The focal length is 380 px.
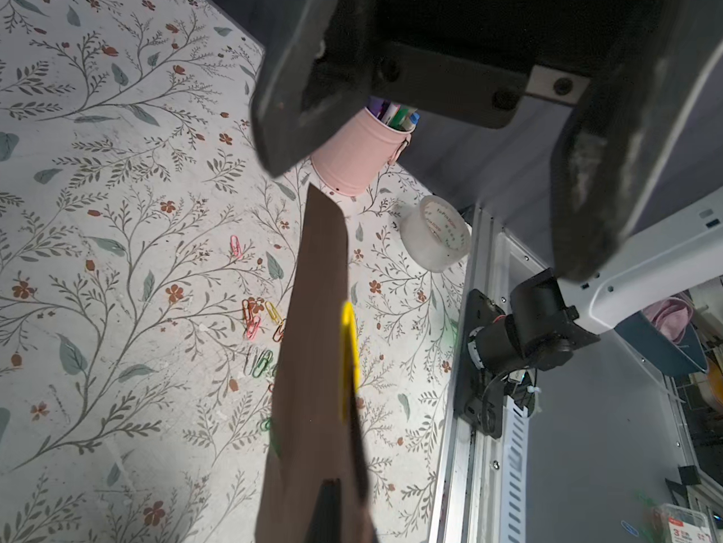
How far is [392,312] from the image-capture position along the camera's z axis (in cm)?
47.7

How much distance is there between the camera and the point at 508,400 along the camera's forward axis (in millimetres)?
522

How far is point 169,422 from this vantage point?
281mm

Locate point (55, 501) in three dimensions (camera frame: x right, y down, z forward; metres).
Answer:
(-0.196, 0.138, 0.224)

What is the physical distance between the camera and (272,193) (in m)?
0.46

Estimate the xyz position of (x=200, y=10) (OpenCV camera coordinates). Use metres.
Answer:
(-0.236, -0.355, 0.546)

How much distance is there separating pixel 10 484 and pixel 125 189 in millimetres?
238

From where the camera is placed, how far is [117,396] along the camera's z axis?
0.885 ft

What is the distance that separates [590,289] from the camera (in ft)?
1.34

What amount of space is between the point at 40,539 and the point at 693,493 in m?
0.90

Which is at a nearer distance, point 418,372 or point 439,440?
point 439,440

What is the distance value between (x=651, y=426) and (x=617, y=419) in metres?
0.11

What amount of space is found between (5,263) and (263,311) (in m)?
0.20

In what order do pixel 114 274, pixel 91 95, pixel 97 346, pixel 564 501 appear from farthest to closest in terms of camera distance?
pixel 564 501, pixel 91 95, pixel 114 274, pixel 97 346

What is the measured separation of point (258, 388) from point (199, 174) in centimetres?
22.8

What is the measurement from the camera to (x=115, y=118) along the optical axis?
38.1 cm

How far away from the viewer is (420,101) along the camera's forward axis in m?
0.14

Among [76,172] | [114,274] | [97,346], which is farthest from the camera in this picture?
[76,172]

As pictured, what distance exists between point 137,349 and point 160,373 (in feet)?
0.08

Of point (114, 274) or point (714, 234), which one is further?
point (714, 234)

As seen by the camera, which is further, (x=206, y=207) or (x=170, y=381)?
(x=206, y=207)

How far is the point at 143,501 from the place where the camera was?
250 millimetres

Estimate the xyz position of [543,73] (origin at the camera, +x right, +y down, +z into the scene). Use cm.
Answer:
(5.9, -6.0, 13.0)
